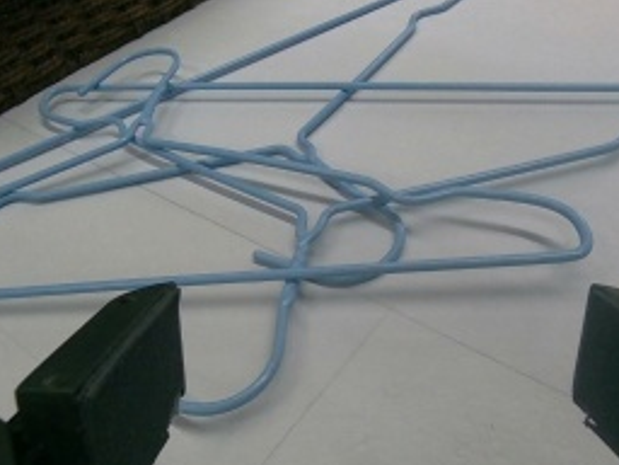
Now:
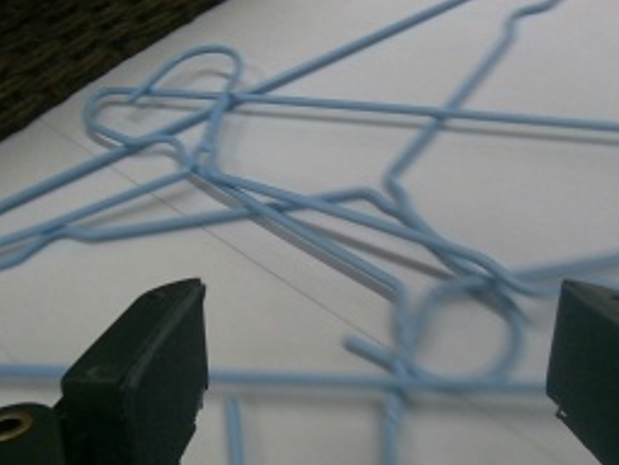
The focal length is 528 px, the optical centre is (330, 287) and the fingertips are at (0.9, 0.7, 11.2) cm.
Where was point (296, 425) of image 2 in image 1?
[206, 319]
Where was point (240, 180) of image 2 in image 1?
[171, 142]
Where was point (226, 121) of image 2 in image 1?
[166, 106]
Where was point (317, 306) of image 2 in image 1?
[232, 233]
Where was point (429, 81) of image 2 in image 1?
[342, 66]
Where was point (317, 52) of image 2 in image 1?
[249, 50]
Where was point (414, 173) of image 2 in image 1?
[323, 132]
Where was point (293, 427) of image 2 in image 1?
[203, 321]
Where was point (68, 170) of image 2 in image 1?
[22, 151]
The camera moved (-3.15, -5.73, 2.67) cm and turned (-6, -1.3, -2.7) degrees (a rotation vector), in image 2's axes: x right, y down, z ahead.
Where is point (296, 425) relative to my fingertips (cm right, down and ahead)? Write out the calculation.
Match in image 1: (206, 319)
Lens distortion: small
Without the rotation = (206, 319) rotated by (6, 1.3, 2.7) degrees = (219, 258)
Disparity in y = 258 - 425 = -167 px
Pixels from centre = 258 - 287 = -29 px
Depth = (focal length * move down - pixels from centre * move ahead) / disparity = (528 * (-5.73) - (-29) * 2.67) / (-167) = (-3025.44 - (-77.43)) / (-167) = -2948.01 / (-167) = 17.7 cm
Right of the camera = (x - centre x) * depth / focal length = (296 - 330) * 17.7 / 528 = -1.1 cm
Down from the camera = (y - centre y) * depth / focal length = (425 - 287) * 17.7 / 528 = 4.6 cm
From the fingertips = (right, down, depth) - fingertips = (-1.1, 4.6, 17.7) - (0.9, 0.7, 11.2) = (-2.0, 3.9, 6.5) cm
Between the fingers? no
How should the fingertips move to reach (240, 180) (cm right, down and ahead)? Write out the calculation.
Match in image 1: (171, 142)
Lens distortion: small
Without the rotation = (171, 142) rotated by (6, 1.3, 2.7) degrees = (187, 74)
Disparity in y = 74 - 180 = -106 px
Pixels from centre = 74 - 287 = -213 px
Depth = (focal length * move down - pixels from centre * move ahead) / disparity = (528 * (-5.73) - (-213) * 2.67) / (-106) = (-3025.44 - (-568.71)) / (-106) = -2456.73 / (-106) = 23.2 cm
Right of the camera = (x - centre x) * depth / focal length = (240 - 330) * 23.2 / 528 = -4.0 cm
Down from the camera = (y - centre y) * depth / focal length = (180 - 287) * 23.2 / 528 = -4.7 cm
From the fingertips = (right, down, depth) - fingertips = (-4.0, -4.7, 23.2) - (0.9, 0.7, 11.2) = (-4.9, -5.4, 12.0) cm
Between the fingers? no
